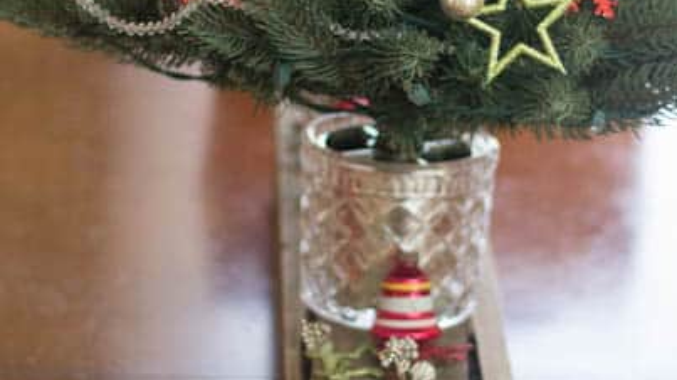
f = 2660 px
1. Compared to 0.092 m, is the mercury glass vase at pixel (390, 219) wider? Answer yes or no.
Yes
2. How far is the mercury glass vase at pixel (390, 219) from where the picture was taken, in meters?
About 1.85 m from the camera.
